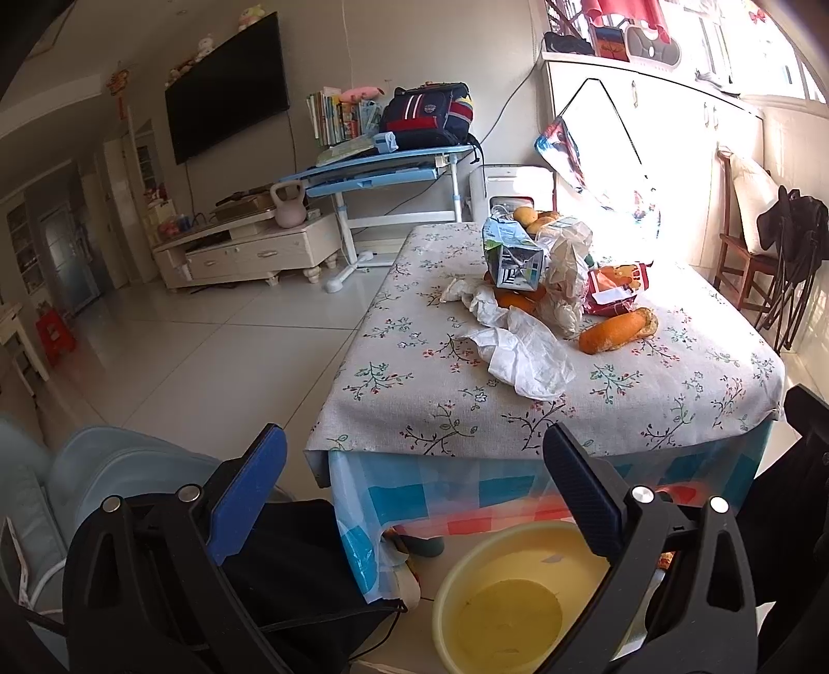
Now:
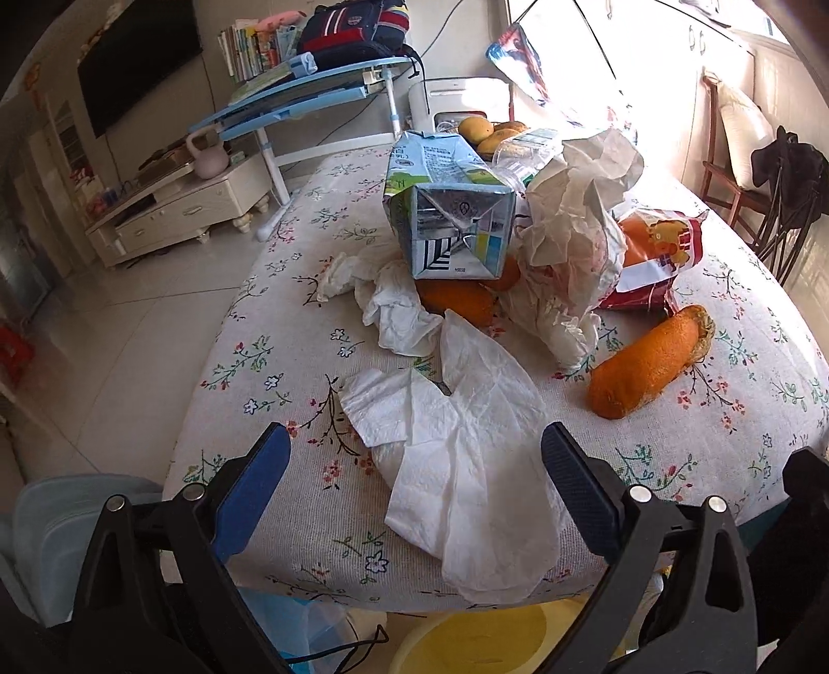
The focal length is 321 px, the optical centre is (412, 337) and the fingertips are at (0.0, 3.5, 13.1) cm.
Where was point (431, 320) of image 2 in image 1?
[503, 310]
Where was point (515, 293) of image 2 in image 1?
[543, 301]
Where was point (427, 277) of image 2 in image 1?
[503, 287]
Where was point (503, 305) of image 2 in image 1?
[537, 310]
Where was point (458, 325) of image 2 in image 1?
[516, 311]
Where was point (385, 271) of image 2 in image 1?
[480, 287]
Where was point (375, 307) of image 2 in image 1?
[476, 301]
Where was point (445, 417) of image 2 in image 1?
[512, 339]
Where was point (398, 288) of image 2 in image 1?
[487, 294]
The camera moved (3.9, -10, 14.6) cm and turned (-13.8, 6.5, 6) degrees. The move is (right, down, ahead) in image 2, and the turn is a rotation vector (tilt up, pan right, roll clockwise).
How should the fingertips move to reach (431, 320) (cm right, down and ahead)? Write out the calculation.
In image 1: (503, 310)
Lens distortion: small
With the camera's turn undone = (503, 310) rotated by (13.8, -6.5, -6) degrees = (461, 223)
Disparity in y = 223 − 320 = -97 px
Pixels from centre = 223 − 337 = -114 px
Depth = (focal length × move down − pixels from centre × move ahead) / disparity = (321 × (-10) − (-114) × 14.6) / (-97) = (-3210 − (-1664.4)) / (-97) = -1545.6 / (-97) = 15.9 cm
Right of the camera = (x − centre x) × depth / focal length = (431 − 412) × 15.9 / 321 = 0.9 cm
Down from the camera = (y − centre y) × depth / focal length = (320 − 337) × 15.9 / 321 = -0.8 cm
Offset = (right, down, depth) − fingertips = (0.9, -0.8, 15.9) − (0.0, 3.5, 13.1) = (0.9, -4.3, 2.8) cm
Between the fingers? no
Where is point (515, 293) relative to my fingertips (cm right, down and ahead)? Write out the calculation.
In image 1: (543, 301)
Lens distortion: small
With the camera's turn undone = (543, 301) rotated by (13.8, -6.5, -6) degrees = (500, 210)
Disparity in y = 210 − 293 = -83 px
Pixels from centre = 210 − 337 = -127 px
Depth = (focal length × move down − pixels from centre × move ahead) / disparity = (321 × (-10) − (-127) × 14.6) / (-83) = (-3210 − (-1854.2)) / (-83) = -1355.8 / (-83) = 16.3 cm
Right of the camera ≈ 5.5 cm
Down from the camera ≈ -2.4 cm
Offset = (right, down, depth) − fingertips = (5.5, -2.4, 16.3) − (0.0, 3.5, 13.1) = (5.5, -5.9, 3.2) cm
Between the fingers? no
